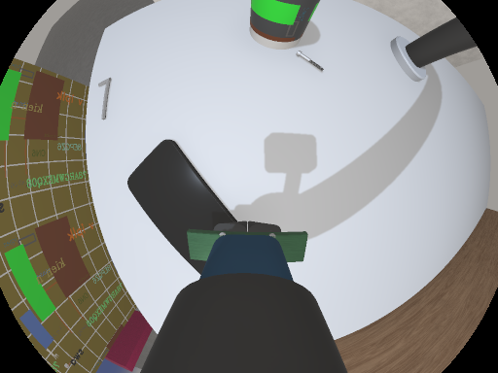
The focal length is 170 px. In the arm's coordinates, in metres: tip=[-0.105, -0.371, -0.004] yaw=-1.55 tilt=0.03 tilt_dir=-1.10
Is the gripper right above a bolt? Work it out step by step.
Bolt: pixel (309, 60)
Going straight down, the gripper lands at: (247, 221)
Gap right in the image ≈ 0.066 m
Gap up in the image ≈ 0.181 m
Image right, in the arm's axes = (cos(yaw), sin(yaw)) = (cos(-1.55), sin(-1.55)) = (0.021, -1.000)
Image up, in the arm's axes = (-sin(yaw), cos(yaw)) = (1.000, 0.021)
Move = gap right × image right + gap up × image up = 0.066 × (0.021, -1.000) + 0.181 × (1.000, 0.021) = (0.182, -0.062) m
Target = tip + move = (-0.105, -0.371) + (0.182, -0.062) = (0.077, -0.433) m
Distance to move = √(0.182² + (-0.062)²) = 0.192 m
Lined up (within 0.02 m)? 0.192 ≥ 0.02, so no
